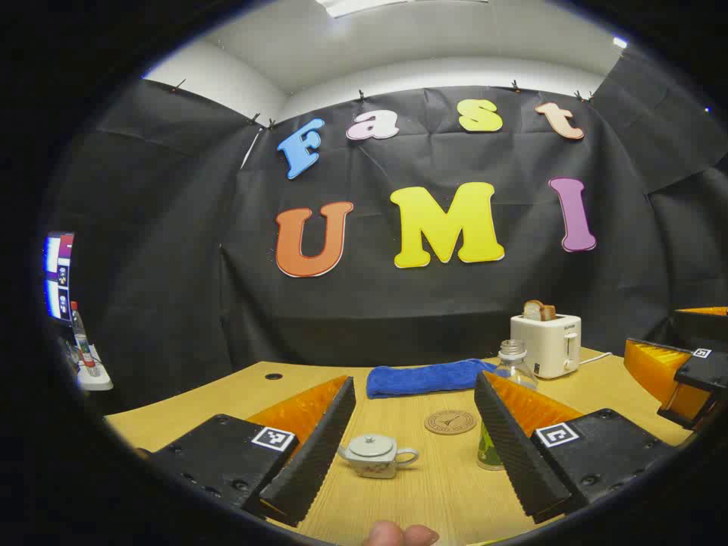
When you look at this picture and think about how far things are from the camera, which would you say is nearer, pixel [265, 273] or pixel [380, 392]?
Pixel [380, 392].
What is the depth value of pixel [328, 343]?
29.7 inches.
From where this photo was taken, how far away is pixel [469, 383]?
17.5 inches.
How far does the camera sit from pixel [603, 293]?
18.6 inches.
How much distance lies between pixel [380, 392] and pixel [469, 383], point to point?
7.8 inches.
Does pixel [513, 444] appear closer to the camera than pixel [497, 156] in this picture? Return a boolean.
True
